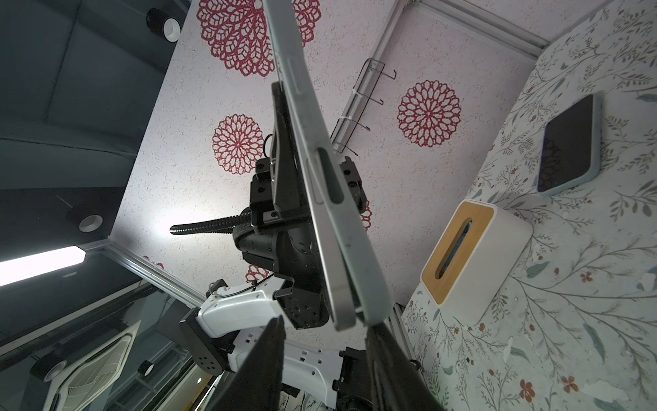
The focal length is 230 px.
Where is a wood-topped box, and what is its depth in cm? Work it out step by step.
Pixel: (473, 256)
Edges: (444, 311), (502, 208)
Size in the image = √((502 - 444)² + (311 - 208)²) = 118 px
Physical size ≈ 17.4 cm
Distance = focal length · physical size / size in the image = 230 · 17.4 / 118 = 33.9 cm
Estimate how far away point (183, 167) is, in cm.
73.2
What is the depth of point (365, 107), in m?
0.658
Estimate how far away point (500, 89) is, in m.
0.627
